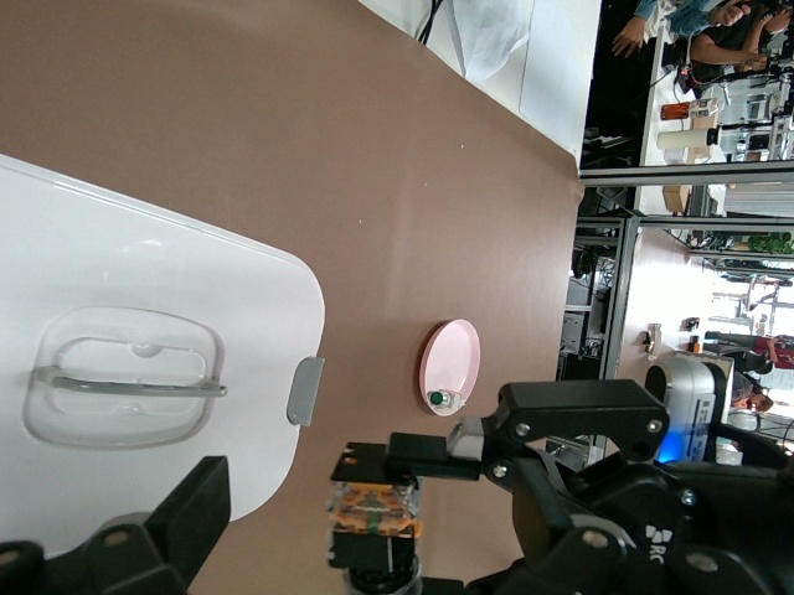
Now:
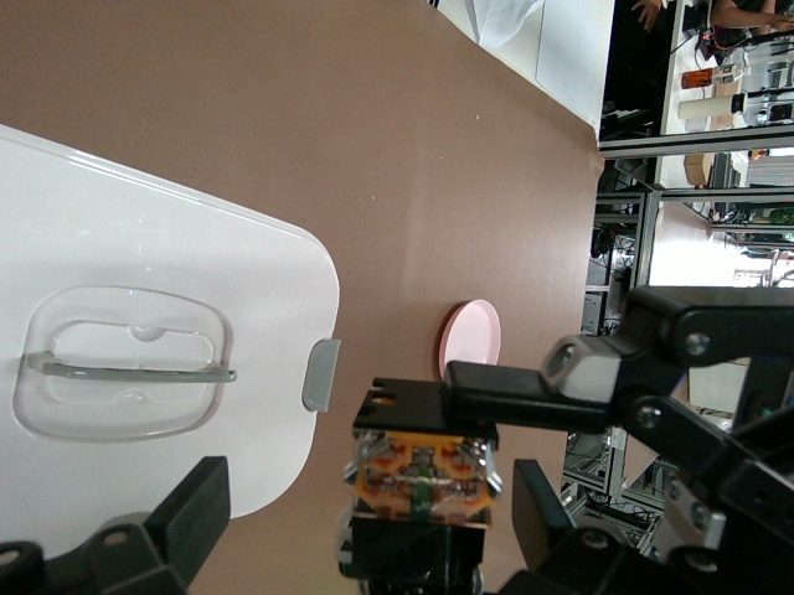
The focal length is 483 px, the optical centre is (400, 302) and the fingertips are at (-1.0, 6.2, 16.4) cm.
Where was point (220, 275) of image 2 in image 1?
[214, 297]
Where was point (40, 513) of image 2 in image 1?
[43, 514]
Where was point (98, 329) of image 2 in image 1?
[102, 345]
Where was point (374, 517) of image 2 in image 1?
[345, 531]
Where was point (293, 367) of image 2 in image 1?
[279, 383]
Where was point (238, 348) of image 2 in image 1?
[229, 365]
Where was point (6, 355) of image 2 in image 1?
[18, 368]
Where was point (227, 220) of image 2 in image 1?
[222, 246]
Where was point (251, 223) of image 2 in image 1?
[243, 249]
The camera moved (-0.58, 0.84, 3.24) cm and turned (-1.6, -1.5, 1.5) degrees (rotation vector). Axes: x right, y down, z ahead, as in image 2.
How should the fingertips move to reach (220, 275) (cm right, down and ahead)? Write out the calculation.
Same point in image 1: (214, 297)
Lens distortion: small
Without the rotation = (214, 297) rotated by (1.6, 1.5, -1.5) degrees = (228, 288)
Disparity in y = 288 - 275 = 13 px
Pixels from centre = 288 - 302 = -14 px
Depth = (focal length * move down - pixels from centre * move ahead) / disparity = (483 * 0.84 - (-14) * 3.24) / 13 = (405.72 - (-45.36)) / 13 = 451.08 / 13 = 34.7 cm
Right of the camera ≈ -13.1 cm
Down from the camera ≈ -2.0 cm
Offset = (right, down, depth) - fingertips = (-13.1, -2.0, 34.7) - (-1.0, 6.2, 16.4) = (-12.1, -8.2, 18.3) cm
Is that point where the fingertips would close? no
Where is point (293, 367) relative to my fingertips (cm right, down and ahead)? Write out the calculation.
Same point in image 1: (279, 383)
Lens distortion: small
Without the rotation = (279, 383) rotated by (1.6, 1.5, -1.5) degrees = (295, 372)
Disparity in y = 372 - 367 = 5 px, too small to triangulate
Depth ≈ 39.4 cm
Right of the camera = (x - centre x) * depth / focal length = (293 - 400) * 39.4 / 483 = -8.7 cm
Down from the camera = (y - centre y) * depth / focal length = (367 - 302) * 39.4 / 483 = 5.3 cm
Offset = (right, down, depth) - fingertips = (-8.7, 5.3, 39.4) - (-1.0, 6.2, 16.4) = (-7.7, -0.9, 23.0) cm
Is that point where the fingertips would close? no
